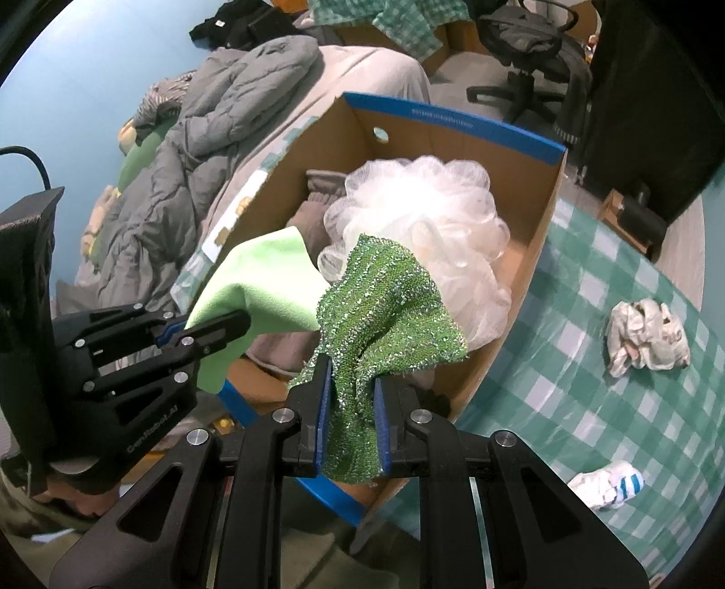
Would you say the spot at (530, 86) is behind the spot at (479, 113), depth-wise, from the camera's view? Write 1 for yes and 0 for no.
0
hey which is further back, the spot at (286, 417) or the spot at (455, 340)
The spot at (455, 340)
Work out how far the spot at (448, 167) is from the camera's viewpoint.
16.6 centimeters
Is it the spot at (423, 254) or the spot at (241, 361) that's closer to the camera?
The spot at (423, 254)
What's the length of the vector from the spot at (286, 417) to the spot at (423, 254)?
10.5 centimeters
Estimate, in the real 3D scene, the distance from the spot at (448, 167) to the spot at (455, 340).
11.9 centimeters
